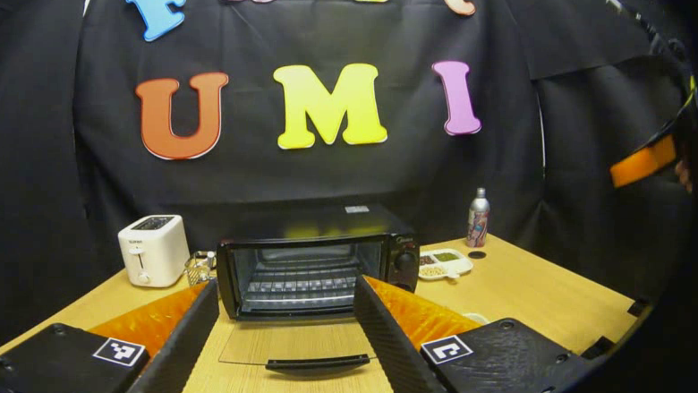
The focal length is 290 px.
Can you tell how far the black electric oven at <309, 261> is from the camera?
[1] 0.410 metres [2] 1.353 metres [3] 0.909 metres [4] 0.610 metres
4
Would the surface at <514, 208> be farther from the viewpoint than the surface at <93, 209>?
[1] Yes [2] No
1
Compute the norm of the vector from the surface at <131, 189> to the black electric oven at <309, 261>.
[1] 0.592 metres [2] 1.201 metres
1
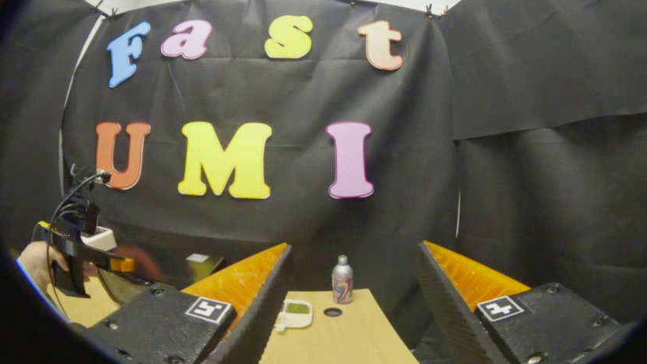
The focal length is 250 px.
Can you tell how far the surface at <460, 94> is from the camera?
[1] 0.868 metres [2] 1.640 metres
1
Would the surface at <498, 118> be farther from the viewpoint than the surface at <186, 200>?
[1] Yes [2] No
2
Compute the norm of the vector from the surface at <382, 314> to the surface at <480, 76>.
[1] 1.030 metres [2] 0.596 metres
1
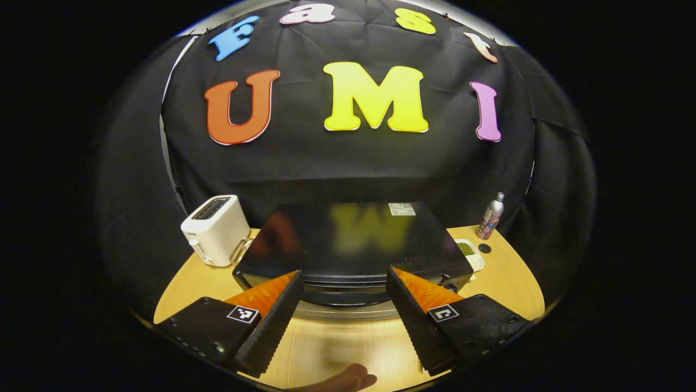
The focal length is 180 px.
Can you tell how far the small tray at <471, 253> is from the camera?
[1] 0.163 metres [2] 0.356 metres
2
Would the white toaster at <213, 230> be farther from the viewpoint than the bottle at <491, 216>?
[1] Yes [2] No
2
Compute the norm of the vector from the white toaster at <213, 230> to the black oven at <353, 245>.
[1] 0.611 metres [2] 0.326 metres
2
